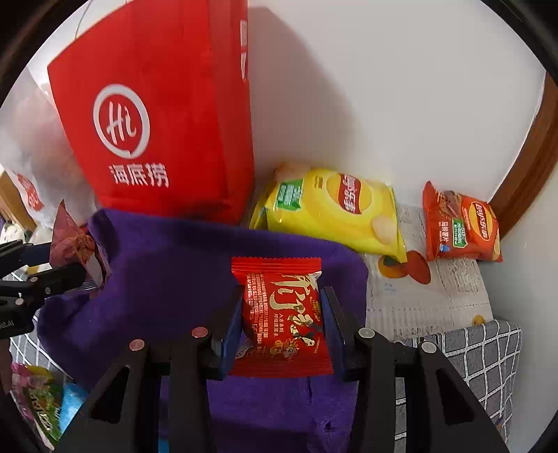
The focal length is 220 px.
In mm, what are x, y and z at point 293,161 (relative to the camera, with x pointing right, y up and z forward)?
(13, 103, 281)

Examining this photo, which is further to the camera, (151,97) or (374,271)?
(374,271)

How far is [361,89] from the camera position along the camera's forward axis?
19.5 cm

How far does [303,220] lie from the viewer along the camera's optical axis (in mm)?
226

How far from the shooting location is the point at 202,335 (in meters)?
0.074

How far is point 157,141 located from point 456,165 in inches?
15.66

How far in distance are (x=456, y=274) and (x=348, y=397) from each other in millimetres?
244

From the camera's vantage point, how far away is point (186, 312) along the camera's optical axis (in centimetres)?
18.6

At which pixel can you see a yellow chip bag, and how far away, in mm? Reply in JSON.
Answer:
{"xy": [331, 213], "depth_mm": 232}

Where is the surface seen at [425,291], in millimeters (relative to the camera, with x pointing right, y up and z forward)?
(175, -67, 218)

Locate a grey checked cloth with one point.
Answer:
[481,355]

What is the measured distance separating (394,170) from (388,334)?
226mm

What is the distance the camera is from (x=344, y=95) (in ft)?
0.673

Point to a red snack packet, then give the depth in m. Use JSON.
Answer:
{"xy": [283, 314], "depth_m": 0.101}

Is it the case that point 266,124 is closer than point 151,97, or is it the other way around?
point 151,97

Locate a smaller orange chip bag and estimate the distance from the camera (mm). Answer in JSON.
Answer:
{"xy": [460, 227], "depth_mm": 236}

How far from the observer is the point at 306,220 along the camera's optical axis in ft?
0.741

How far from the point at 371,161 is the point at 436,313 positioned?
218mm

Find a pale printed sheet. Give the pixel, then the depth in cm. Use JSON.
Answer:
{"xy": [419, 300], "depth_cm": 20.9}

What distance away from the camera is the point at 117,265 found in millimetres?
208

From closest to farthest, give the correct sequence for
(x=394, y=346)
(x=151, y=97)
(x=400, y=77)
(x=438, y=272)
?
(x=394, y=346)
(x=151, y=97)
(x=400, y=77)
(x=438, y=272)

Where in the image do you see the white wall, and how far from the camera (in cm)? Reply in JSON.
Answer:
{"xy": [384, 87], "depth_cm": 18.7}

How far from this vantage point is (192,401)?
44 millimetres
